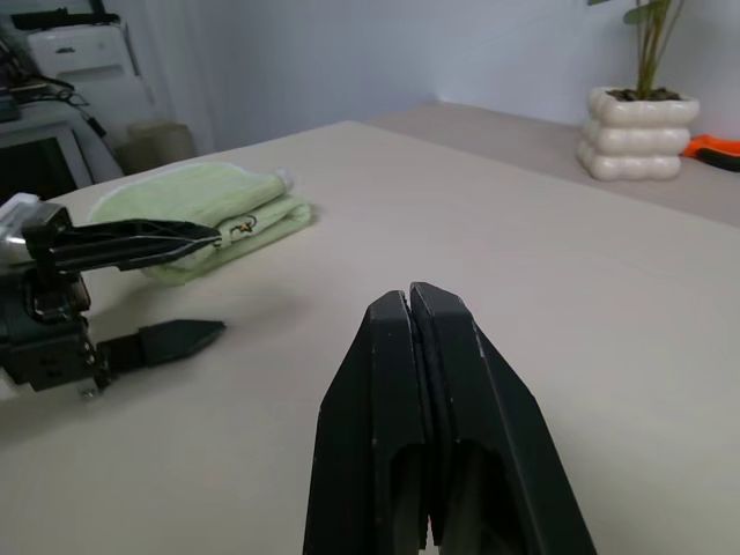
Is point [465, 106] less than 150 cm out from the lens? Yes.
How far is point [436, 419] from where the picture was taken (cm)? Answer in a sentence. Its depth is about 6.2 cm.
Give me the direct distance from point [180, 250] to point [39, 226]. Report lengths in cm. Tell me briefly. Roughly 6.6 cm.
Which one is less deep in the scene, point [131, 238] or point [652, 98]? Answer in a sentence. It's point [131, 238].
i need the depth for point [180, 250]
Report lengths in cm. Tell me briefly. Close to 25.2 cm.
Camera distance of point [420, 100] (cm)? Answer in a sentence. The camera is 82.4 cm from point [420, 100].
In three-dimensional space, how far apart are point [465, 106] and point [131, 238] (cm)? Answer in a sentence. The distance is about 65.4 cm.
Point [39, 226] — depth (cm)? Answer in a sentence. I'd estimate 21.6 cm.
